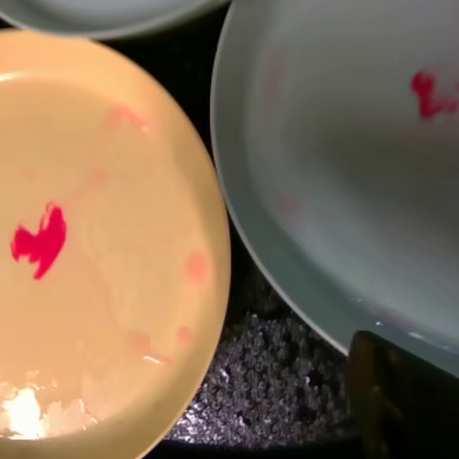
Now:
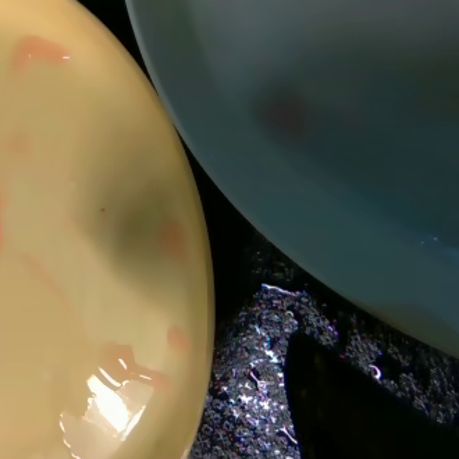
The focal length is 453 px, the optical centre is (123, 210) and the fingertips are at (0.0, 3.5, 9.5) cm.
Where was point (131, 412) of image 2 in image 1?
[139, 382]
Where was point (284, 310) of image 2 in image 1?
[257, 331]
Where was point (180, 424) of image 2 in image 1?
[176, 395]
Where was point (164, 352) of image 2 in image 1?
[174, 344]
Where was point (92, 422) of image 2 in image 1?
[107, 385]
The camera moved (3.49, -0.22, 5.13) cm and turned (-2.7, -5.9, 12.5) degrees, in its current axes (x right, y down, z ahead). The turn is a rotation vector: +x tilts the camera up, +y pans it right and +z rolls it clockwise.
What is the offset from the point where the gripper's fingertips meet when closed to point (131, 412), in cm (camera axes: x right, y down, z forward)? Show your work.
Match in image 1: (139, 382)
Lens distortion: small
Corrected for the turn = (139, 382) rotated by (2.7, 5.9, -12.5) degrees = (220, 348)
Disparity in x = 220 − 131 = 89 px
Pixels from centre = 220 − 123 = 97 px
Depth = (focal length × move right − pixels from centre × move ahead) ÷ disparity = (453 × 3.49 − 97 × 5.13) ÷ 89 = (1580.97 − 497.61) ÷ 89 = 1083.36 ÷ 89 = 12.2 cm
Right of the camera = (x − centre x) × depth ÷ focal length = (131 − 123) × 12.2 ÷ 453 = 0.2 cm
Down from the camera = (y − centre y) × depth ÷ focal length = (412 − 210) × 12.2 ÷ 453 = 5.4 cm
From the fingertips = (right, down, depth) − fingertips = (0.2, 5.4, 12.2) − (0.0, 3.5, 9.5) = (0.2, 1.9, 2.7) cm
Between the fingers? no
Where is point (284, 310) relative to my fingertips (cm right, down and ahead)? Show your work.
Match in image 1: (257, 331)
Lens distortion: small
Corrected for the turn = (257, 331) rotated by (2.7, 5.9, -12.5) degrees = (329, 275)
Disparity in x = 329 − 284 = 45 px
Pixels from centre = 329 − 123 = 206 px
Depth = (focal length × move right − pixels from centre × move ahead) ÷ disparity = (453 × 3.49 − 206 × 5.13) ÷ 45 = (1580.97 − 1056.78) ÷ 45 = 524.19 ÷ 45 = 11.6 cm
Right of the camera = (x − centre x) × depth ÷ focal length = (284 − 123) × 11.6 ÷ 453 = 4.1 cm
Down from the camera = (y − centre y) × depth ÷ focal length = (310 − 210) × 11.6 ÷ 453 = 2.6 cm
From the fingertips = (right, down, depth) − fingertips = (4.1, 2.6, 11.6) − (0.0, 3.5, 9.5) = (4.1, -0.9, 2.1) cm
Between the fingers? no
